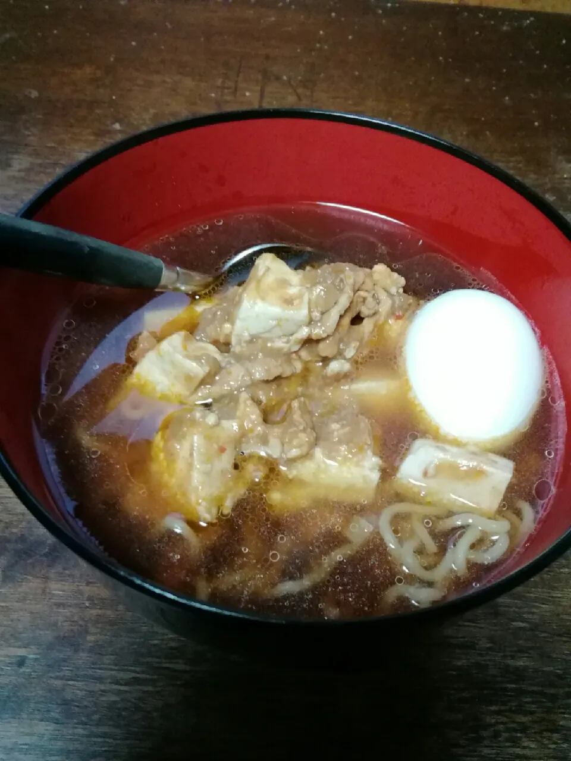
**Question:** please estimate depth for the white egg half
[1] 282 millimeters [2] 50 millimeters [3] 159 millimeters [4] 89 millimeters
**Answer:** 1

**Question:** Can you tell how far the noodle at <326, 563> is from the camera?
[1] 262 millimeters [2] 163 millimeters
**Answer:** 1

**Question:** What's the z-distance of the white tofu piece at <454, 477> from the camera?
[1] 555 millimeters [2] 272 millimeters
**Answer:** 2

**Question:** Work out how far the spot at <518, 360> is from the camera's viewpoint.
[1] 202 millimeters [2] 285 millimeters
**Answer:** 2

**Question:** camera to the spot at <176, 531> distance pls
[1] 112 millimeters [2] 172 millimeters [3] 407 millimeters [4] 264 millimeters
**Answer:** 4

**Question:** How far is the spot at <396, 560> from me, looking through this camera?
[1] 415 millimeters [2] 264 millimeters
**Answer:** 2

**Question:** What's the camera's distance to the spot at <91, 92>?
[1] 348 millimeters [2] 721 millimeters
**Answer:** 1

